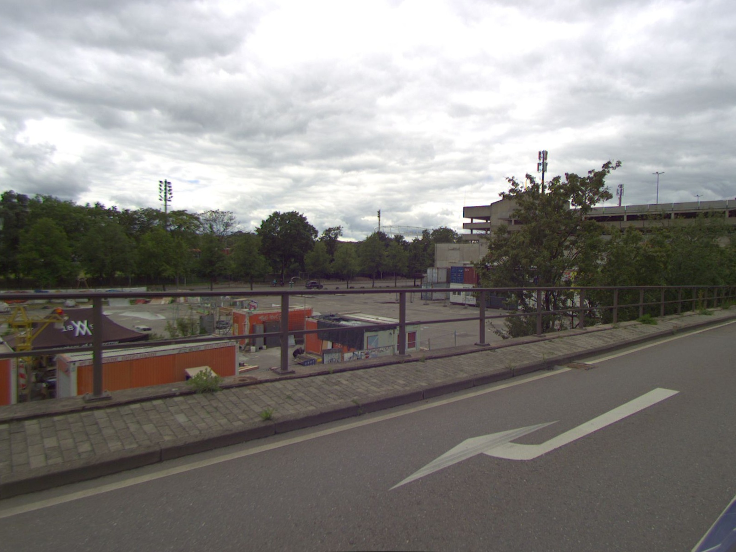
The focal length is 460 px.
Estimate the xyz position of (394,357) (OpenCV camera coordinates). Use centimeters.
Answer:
(165, 477, 2795)

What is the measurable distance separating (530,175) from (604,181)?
11.6 ft

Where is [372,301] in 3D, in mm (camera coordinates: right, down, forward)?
(765, 3978, 72805)

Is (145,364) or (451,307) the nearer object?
(145,364)

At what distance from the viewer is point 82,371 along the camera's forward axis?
15.9 metres

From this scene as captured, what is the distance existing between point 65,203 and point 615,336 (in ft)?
307

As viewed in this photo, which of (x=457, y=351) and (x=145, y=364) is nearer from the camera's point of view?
(x=145, y=364)

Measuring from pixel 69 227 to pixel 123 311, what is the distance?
33458mm

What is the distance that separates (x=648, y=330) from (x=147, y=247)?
241 feet

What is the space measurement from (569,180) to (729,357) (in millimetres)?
8873

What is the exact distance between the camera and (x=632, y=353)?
879 cm

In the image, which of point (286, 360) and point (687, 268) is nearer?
point (687, 268)

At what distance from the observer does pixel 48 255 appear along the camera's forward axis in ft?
215

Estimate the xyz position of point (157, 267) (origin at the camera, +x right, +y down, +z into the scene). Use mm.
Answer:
(-33231, -1320, 73733)

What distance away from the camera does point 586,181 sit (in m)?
18.3

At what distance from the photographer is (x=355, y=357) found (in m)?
23.8

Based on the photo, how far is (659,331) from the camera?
11.3 metres

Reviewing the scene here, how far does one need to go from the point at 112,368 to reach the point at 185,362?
253 cm

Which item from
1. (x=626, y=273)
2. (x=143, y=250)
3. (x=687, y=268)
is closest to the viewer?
(x=626, y=273)

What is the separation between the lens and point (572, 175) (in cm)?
1668

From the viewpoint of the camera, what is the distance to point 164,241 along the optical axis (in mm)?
76330

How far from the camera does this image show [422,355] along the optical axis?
101 ft

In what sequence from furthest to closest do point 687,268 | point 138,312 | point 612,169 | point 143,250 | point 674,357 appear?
1. point 143,250
2. point 138,312
3. point 687,268
4. point 612,169
5. point 674,357
